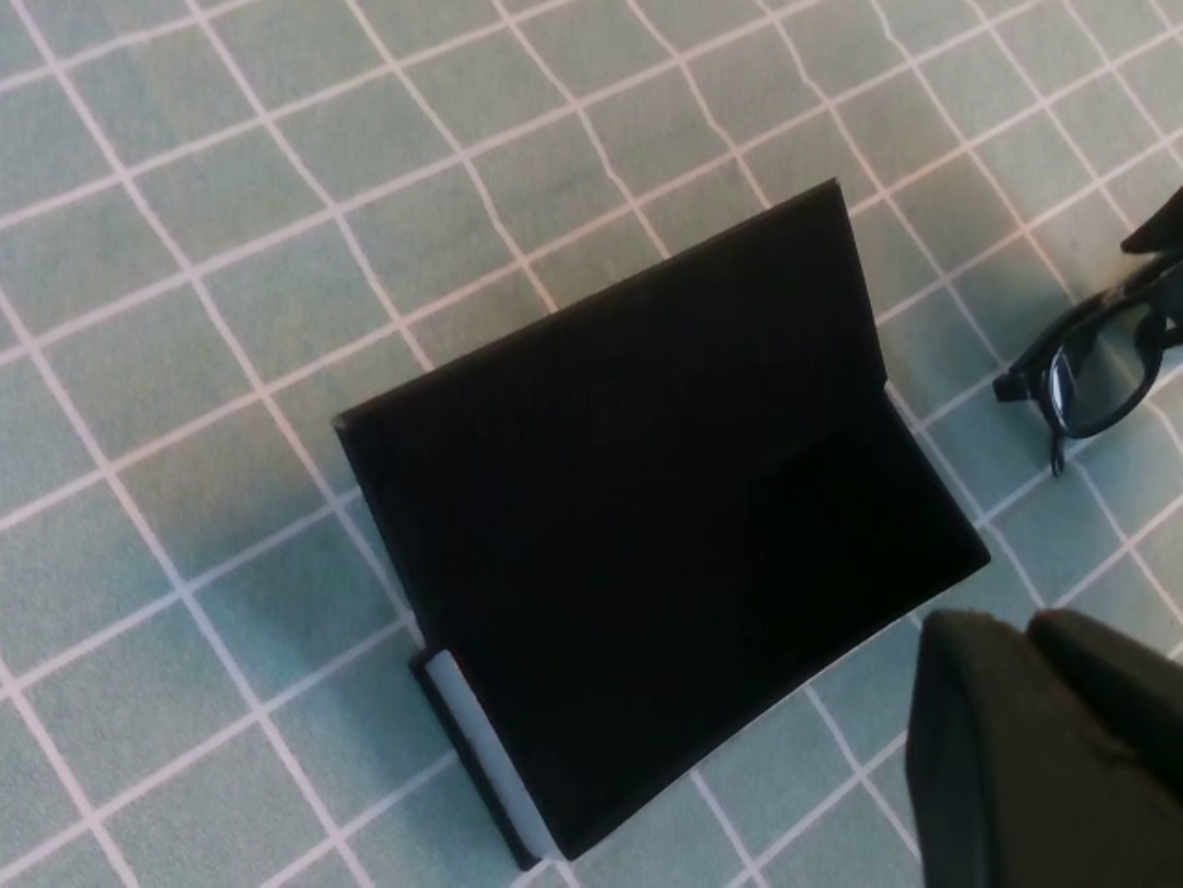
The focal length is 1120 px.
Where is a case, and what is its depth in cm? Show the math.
Location: (649, 555)
Opposite edges: (414, 657), (902, 424)
Size in the image = √((902 - 414)² + (657 - 424)²) = 541 px
Physical size ≈ 16.7 cm
Depth = focal length · physical size / size in the image = 1120 · 16.7 / 541 = 34.6 cm
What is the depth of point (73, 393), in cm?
31.4
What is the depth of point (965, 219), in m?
0.430
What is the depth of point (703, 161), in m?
0.400
